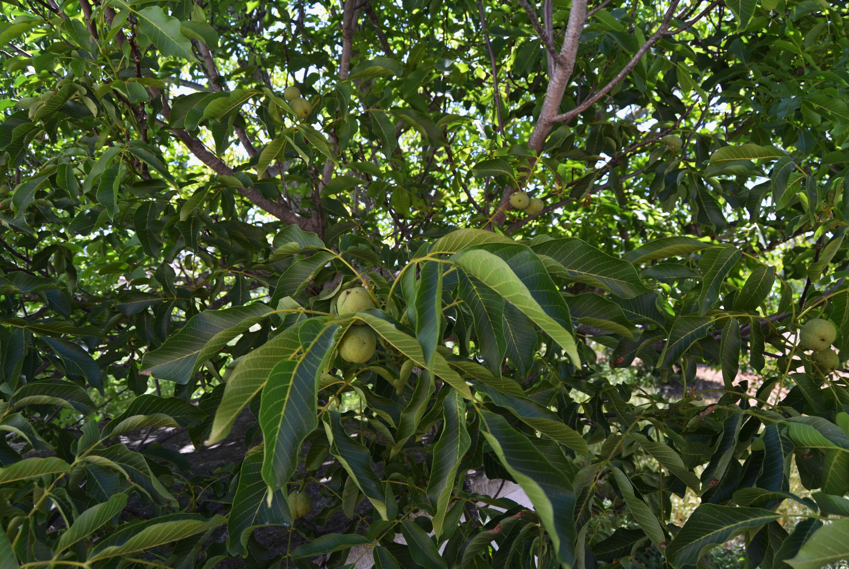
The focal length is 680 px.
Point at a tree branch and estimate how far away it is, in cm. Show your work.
Location: (244, 192)
Edges: (156, 120), (314, 231)
Apparent size = sqrt((314 - 156)^2 + (231 - 120)^2) = 193 px
Real size: about 40.6 cm
Depth = focal length * real size / apparent size = 680 * 40.6 / 193 = 143.0 cm
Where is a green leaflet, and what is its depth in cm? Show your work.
Location: (293, 401)
Edges: (269, 488), (318, 320)
Apparent size = sqrt((318 - 269)^2 + (488 - 320)^2) = 175 px
Real size: about 13.8 cm
Depth = focal length * real size / apparent size = 680 * 13.8 / 175 = 53.6 cm
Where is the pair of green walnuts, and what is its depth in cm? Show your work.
Location: (359, 332)
Edges: (354, 287), (359, 363)
Apparent size = sqrt((359 - 354)^2 + (363 - 287)^2) = 76 px
Real size: about 7.8 cm
Depth = focal length * real size / apparent size = 680 * 7.8 / 76 = 69.8 cm
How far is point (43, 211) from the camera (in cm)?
124.8
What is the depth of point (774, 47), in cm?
142.7
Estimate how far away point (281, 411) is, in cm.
53.2
